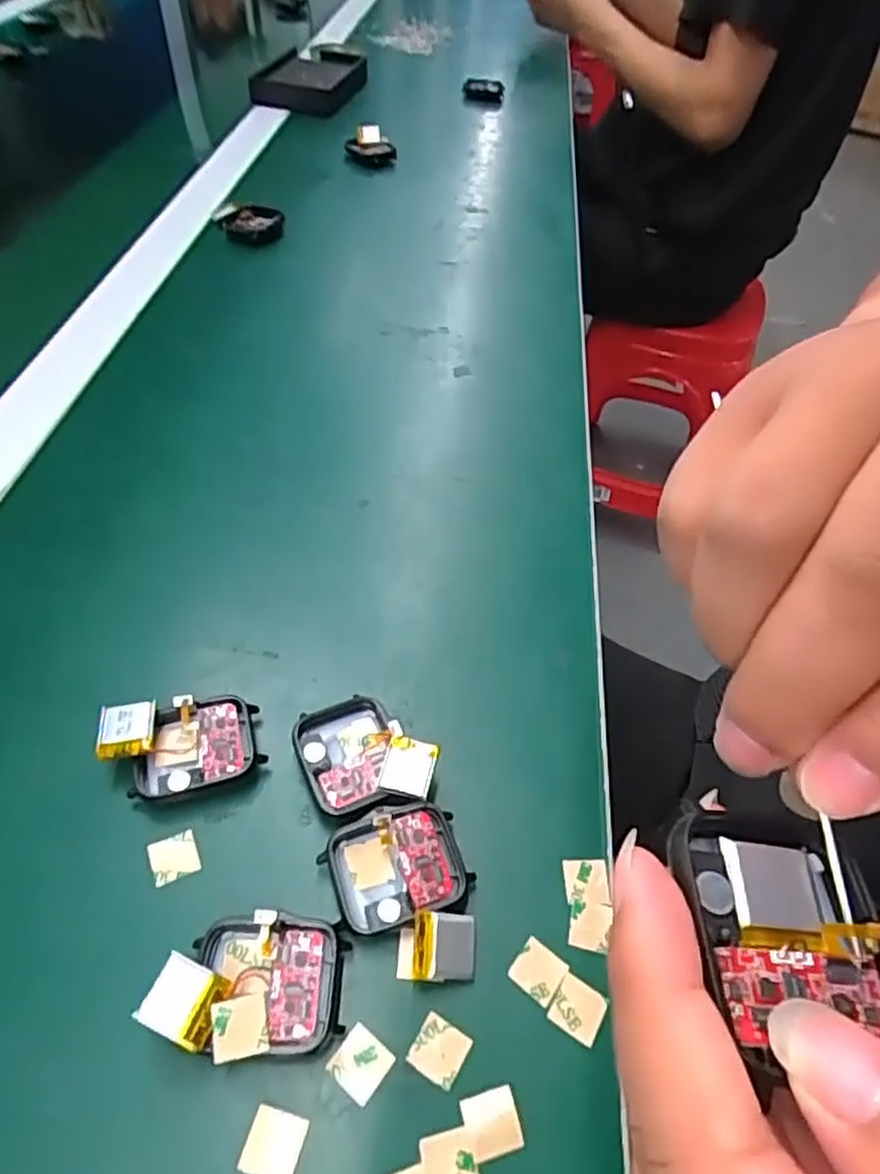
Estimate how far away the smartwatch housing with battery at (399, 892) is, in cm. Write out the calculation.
Edges: (411, 803), (411, 979)
Real size ≈ 6.0 cm
Apparent size = 979 - 803 = 176 px
Focal length ≈ 700 px
Distance from the camera = focal length × real size / apparent size = 700 × 6.0 / 176 = 23.9 cm
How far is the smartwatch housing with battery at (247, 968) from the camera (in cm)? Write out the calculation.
Edges: (134, 1011), (340, 1011)
Real size ≈ 6.3 cm
Apparent size = 340 - 134 = 206 px
Distance from the camera = focal length × real size / apparent size = 700 × 6.3 / 206 = 21.4 cm
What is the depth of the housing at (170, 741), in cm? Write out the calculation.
Edges: (97, 759), (256, 734)
Real size ≈ 6.0 cm
Apparent size = √((256 - 97)² + (759 - 734)²) = 161 px
Distance from the camera = focal length × real size / apparent size = 700 × 6.0 / 161 = 26.1 cm
